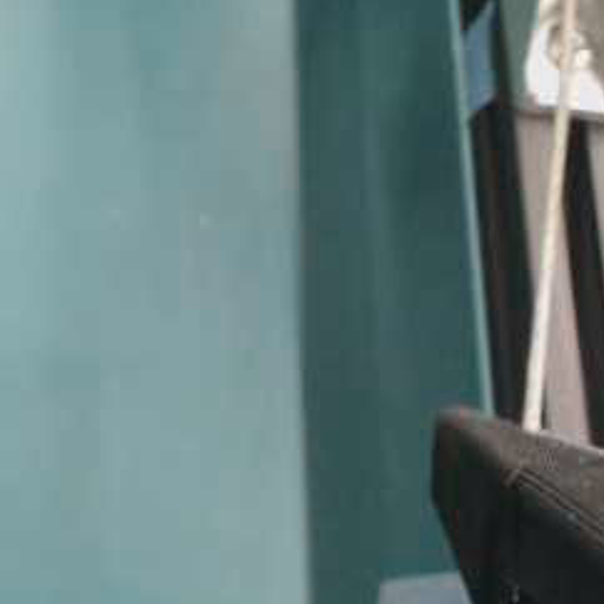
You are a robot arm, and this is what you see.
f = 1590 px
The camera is 23.9 cm above the table.
